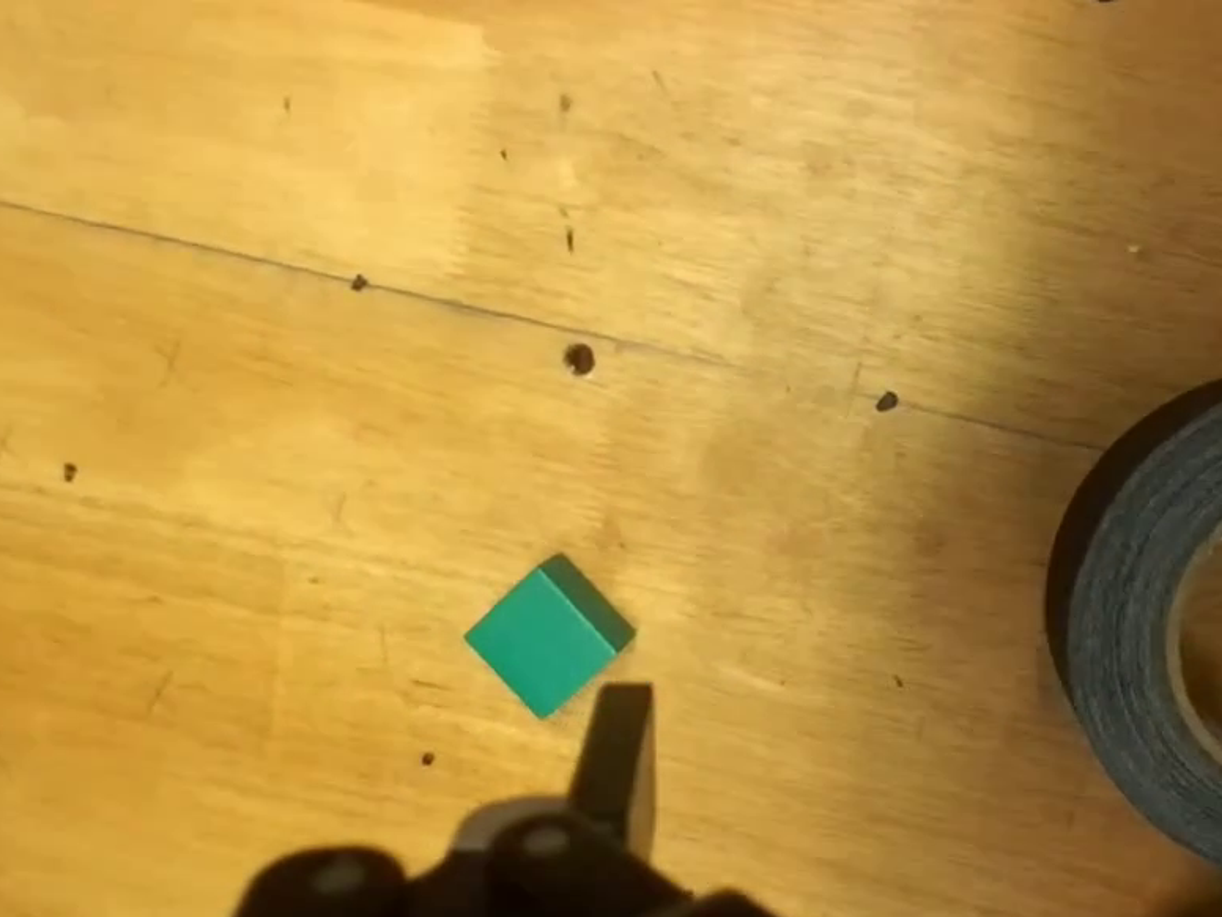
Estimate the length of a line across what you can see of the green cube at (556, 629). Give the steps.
Physical size ≈ 3.8 cm
Edge pixels: (503, 680), (599, 590)
Size in the image = sqrt((599 - 503)^2 + (680 - 590)^2) = 132 px
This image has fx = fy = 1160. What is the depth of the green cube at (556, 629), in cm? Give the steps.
Distance from the camera = focal length * physical size / size in the image = 1160 * 3.8 / 132 = 33.4 cm
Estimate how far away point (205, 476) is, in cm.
35.5
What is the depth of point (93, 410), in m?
0.355
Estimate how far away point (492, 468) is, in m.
0.345
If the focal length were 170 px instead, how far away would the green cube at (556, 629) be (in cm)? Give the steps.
Distance from the camera = focal length * physical size / size in the image = 170 * 3.8 / 132 = 4.9 cm
